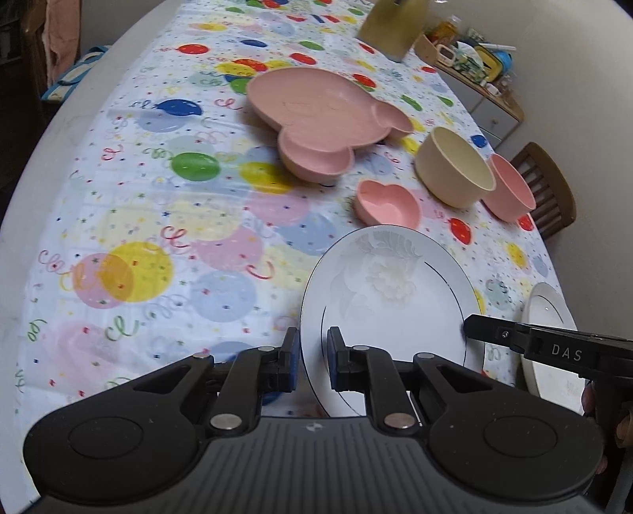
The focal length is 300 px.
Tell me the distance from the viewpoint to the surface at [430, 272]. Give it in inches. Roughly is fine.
It's roughly 8 in from the lens.
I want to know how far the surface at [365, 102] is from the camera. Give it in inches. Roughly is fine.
The surface at [365, 102] sits about 14 in away.
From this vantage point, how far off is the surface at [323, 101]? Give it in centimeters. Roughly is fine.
Roughly 35 cm.
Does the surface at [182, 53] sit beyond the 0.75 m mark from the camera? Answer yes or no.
no
